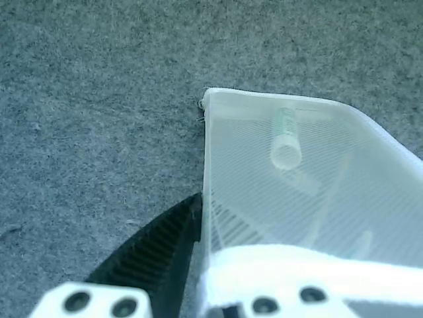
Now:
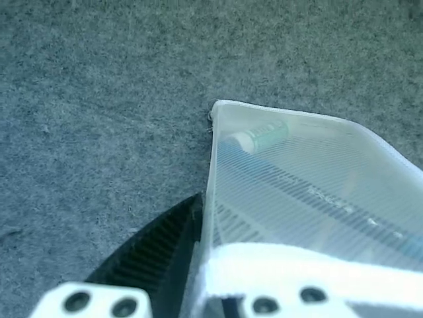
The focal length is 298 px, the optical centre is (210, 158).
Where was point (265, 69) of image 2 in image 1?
[251, 51]
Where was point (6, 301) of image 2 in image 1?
[12, 297]
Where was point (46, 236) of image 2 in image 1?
[46, 232]
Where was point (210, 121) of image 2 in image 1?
[201, 110]
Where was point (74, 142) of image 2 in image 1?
[65, 138]
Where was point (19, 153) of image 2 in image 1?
[13, 152]
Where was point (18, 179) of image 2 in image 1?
[14, 177]
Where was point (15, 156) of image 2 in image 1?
[10, 155]
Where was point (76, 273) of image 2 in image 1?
[78, 266]
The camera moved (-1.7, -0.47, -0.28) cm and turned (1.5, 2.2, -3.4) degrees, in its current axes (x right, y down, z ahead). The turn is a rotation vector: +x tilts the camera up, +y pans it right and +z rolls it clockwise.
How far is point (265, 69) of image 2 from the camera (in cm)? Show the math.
Same point in image 1: (251, 51)
Lens distortion: small
Without the rotation = (251, 51) rotated by (-1.5, -2.2, 3.4) degrees = (245, 62)
Parallax in x = 245 - 265 = -20 px
Pixels from centre = 245 - 210 = 35 px
Depth = (focal length * move right - pixels from centre * move ahead) / parallax = (298 * (-1.7) - 35 * (-0.28)) / (-20) = (-506.6 - (-9.8)) / (-20) = -496.8 / (-20) = 24.8 cm
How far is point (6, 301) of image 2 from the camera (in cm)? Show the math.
Same point in image 1: (12, 297)
Lens distortion: small
Without the rotation = (12, 297) rotated by (-1.5, -2.2, 3.4) degrees = (-16, 298)
Parallax in x = -16 - 6 = -22 px
Pixels from centre = -16 - 210 = -226 px
Depth = (focal length * move right - pixels from centre * move ahead) / parallax = (298 * (-1.7) - (-226) * (-0.28)) / (-22) = (-506.6 - 63.28) / (-22) = -569.88 / (-22) = 25.9 cm
